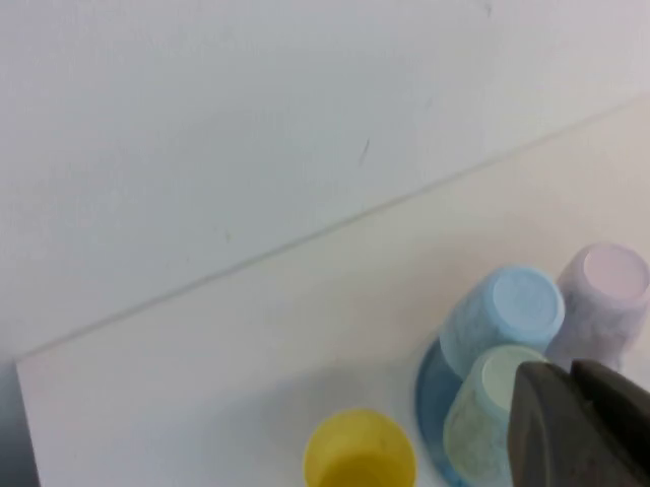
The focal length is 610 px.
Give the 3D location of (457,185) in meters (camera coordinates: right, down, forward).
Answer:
(0.154, -0.076, 0.696)

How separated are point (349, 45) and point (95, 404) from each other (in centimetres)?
38.2

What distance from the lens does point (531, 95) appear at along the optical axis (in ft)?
2.168

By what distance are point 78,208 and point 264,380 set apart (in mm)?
220

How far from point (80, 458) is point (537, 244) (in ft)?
1.583

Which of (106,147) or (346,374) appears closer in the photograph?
(106,147)

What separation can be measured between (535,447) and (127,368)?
52.8 cm

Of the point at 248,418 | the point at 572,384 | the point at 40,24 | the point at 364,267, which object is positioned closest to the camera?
the point at 572,384

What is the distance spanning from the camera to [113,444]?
531 mm

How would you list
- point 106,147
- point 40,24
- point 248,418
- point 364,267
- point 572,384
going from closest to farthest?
point 572,384 < point 40,24 < point 106,147 < point 248,418 < point 364,267

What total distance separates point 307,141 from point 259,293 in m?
0.164

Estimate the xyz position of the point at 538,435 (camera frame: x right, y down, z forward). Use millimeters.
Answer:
(33, 28, 93)

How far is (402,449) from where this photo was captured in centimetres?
43.7

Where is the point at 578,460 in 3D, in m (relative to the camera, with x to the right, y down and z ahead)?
(0.032, 0.026, 0.077)

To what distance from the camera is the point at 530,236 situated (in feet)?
2.130

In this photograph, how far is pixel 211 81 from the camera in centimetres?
45.8

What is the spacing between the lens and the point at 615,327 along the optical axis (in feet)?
1.474

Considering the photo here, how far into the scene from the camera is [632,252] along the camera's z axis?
1.480 ft

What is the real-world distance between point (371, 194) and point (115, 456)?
13.87 inches

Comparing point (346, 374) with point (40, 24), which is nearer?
point (40, 24)

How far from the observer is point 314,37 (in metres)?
0.473

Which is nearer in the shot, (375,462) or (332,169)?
(375,462)

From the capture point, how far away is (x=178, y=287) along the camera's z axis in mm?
614
